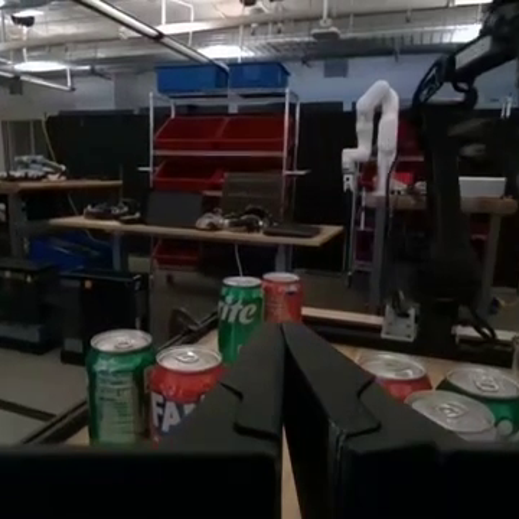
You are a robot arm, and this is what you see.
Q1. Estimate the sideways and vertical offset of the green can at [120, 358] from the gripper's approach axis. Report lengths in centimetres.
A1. 10.5 centimetres left, 15.5 centimetres down

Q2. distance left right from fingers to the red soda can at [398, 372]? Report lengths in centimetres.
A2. 12.1 centimetres right

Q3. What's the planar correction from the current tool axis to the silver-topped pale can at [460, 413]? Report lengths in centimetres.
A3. 13.7 centimetres right, 13.6 centimetres down

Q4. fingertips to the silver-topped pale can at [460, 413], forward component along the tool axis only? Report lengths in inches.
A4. 6.0 inches

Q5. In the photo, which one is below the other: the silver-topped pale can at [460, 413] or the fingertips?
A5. the silver-topped pale can at [460, 413]

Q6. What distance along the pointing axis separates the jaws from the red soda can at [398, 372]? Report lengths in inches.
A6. 8.6 inches

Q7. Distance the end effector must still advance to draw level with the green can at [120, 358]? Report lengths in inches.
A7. 9.8 inches

